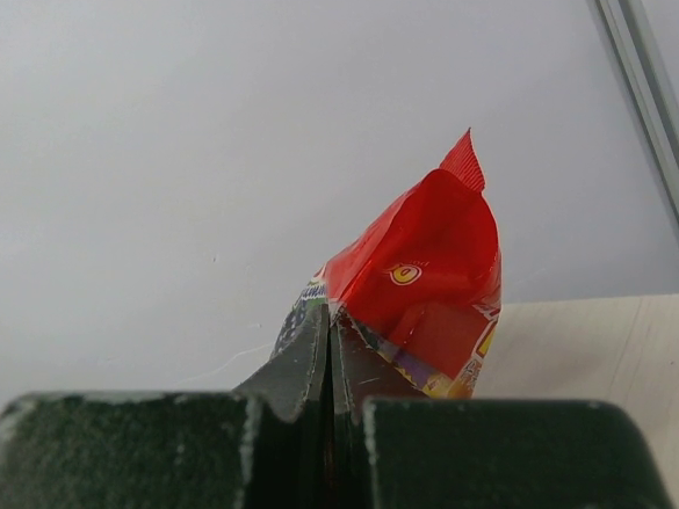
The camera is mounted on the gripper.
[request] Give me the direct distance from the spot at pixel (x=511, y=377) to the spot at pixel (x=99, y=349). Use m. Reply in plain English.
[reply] distance from the spot at pixel (x=511, y=377) to the spot at pixel (x=99, y=349) is roughly 0.483 metres
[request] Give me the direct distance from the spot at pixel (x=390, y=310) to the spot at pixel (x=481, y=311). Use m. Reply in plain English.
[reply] distance from the spot at pixel (x=390, y=310) to the spot at pixel (x=481, y=311) is roughly 0.043 metres
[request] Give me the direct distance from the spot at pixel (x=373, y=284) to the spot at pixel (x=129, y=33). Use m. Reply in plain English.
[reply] distance from the spot at pixel (x=373, y=284) to the spot at pixel (x=129, y=33) is roughly 0.441 metres
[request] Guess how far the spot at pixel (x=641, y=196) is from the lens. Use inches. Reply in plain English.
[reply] The spot at pixel (x=641, y=196) appears at a camera distance of 20.7 inches.
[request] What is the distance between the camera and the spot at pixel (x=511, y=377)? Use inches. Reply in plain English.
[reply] From the viewpoint of this photo, the spot at pixel (x=511, y=377) is 9.3 inches away.
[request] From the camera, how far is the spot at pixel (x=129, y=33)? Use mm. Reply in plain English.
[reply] From the lens, the spot at pixel (x=129, y=33) is about 453 millimetres away.
